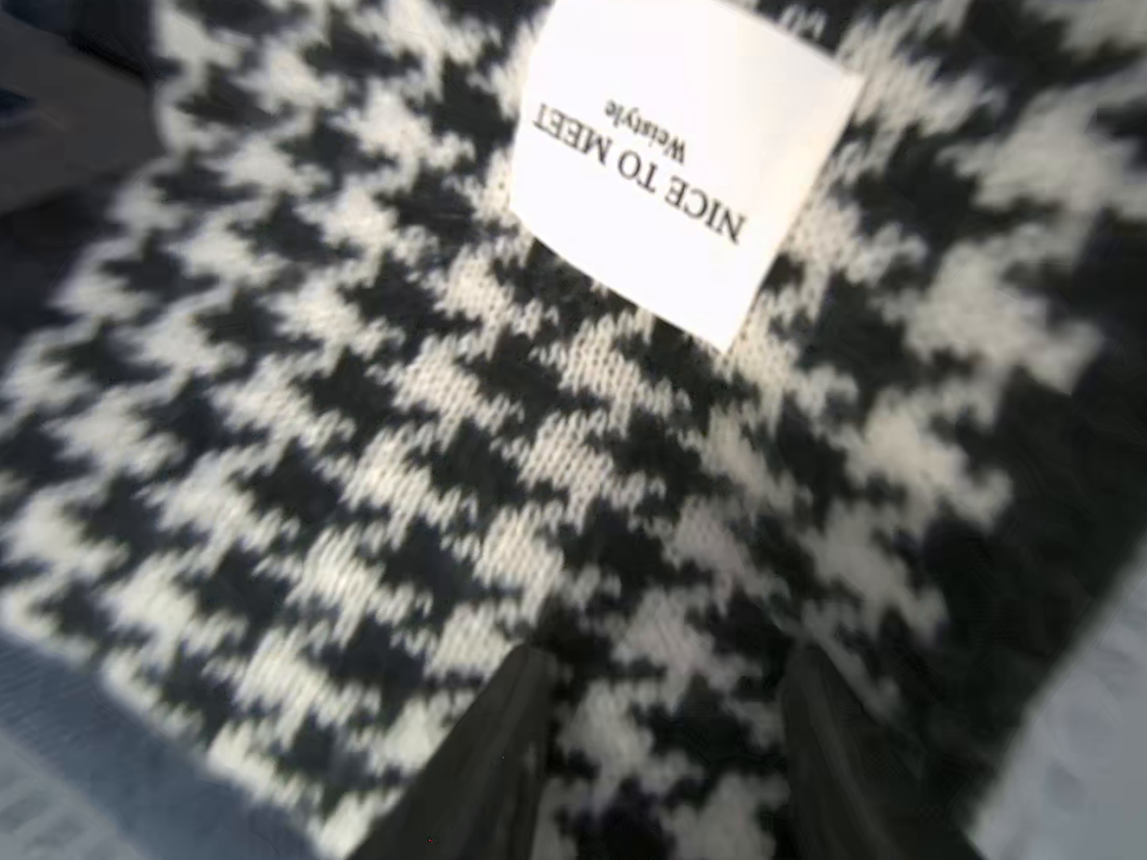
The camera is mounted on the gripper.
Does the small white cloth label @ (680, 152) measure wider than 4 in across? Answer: no
